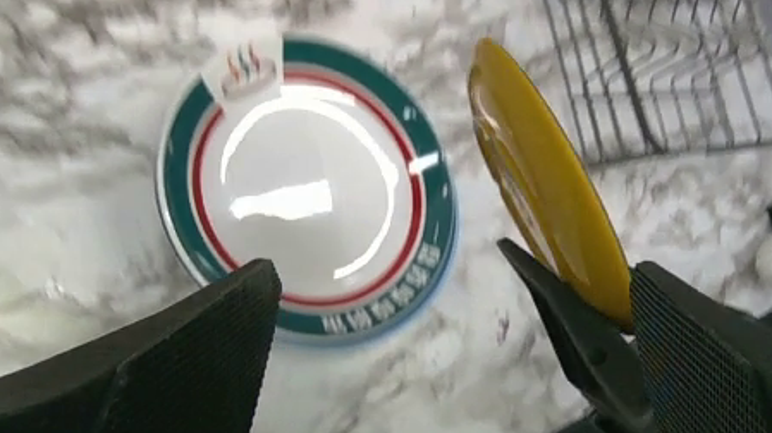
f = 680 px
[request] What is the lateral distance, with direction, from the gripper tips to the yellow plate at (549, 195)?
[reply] 1.2 inches to the right
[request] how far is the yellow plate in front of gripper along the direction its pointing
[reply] 3.2 inches
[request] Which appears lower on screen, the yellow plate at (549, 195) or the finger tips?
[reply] the finger tips
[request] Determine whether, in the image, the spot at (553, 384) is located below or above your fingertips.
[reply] below
